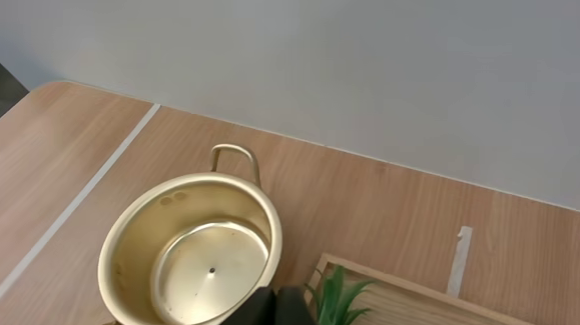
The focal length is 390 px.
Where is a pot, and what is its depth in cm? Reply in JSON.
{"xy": [195, 244], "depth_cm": 42.4}
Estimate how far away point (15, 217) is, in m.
0.467
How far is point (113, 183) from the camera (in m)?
0.486
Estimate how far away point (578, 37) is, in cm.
26.8
